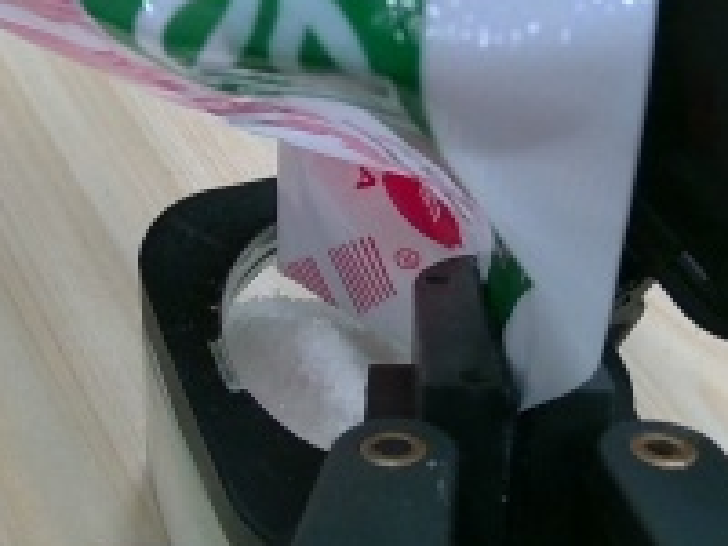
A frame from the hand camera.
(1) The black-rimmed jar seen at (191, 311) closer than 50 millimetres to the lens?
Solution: no
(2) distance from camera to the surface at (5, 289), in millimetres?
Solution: I'd estimate 223 millimetres.
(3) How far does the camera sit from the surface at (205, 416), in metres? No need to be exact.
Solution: Approximately 0.12 metres.
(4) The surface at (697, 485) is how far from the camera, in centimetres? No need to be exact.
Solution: 7 centimetres, roughly.
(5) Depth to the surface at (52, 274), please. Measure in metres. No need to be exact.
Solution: Roughly 0.23 metres from the viewpoint.
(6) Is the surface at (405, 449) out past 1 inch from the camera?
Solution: yes
